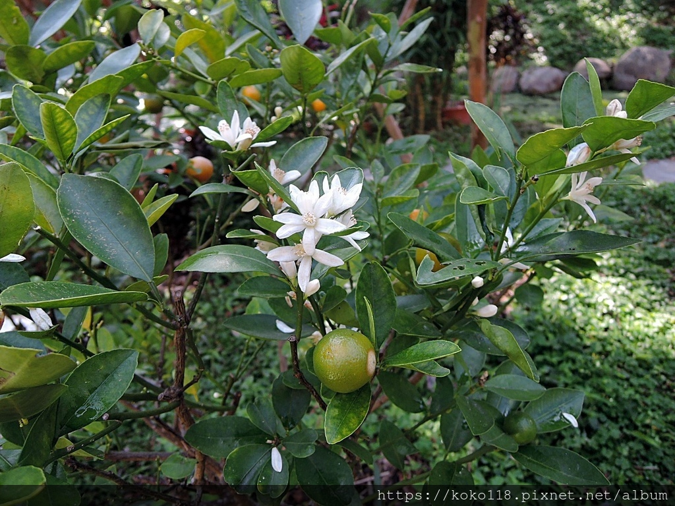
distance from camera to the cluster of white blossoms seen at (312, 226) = 10.8 in
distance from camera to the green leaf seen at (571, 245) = 12.6 in
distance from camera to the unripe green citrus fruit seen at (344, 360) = 10.8 in
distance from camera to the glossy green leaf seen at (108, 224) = 11.2 in
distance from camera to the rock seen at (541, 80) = 123.7 in
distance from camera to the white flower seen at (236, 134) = 13.8 in
